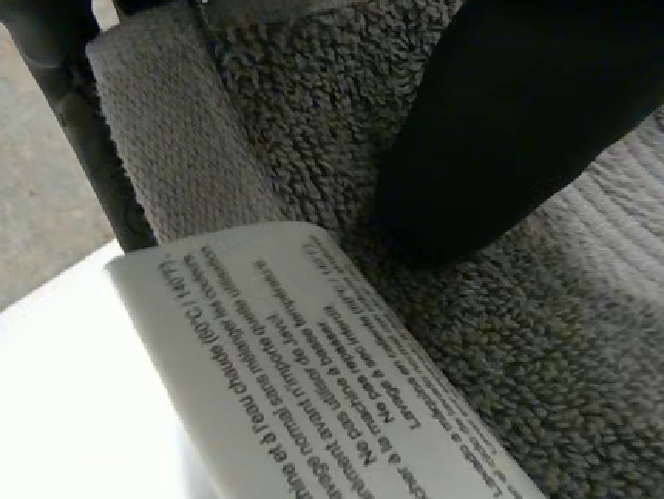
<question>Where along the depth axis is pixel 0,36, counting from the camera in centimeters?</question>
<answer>46.1cm.</answer>
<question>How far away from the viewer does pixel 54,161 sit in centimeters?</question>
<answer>49.4cm.</answer>
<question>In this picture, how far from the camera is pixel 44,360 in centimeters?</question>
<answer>37.2cm.</answer>
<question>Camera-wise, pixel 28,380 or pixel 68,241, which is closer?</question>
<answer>Pixel 28,380.</answer>
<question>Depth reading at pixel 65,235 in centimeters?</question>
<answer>51.2cm.</answer>
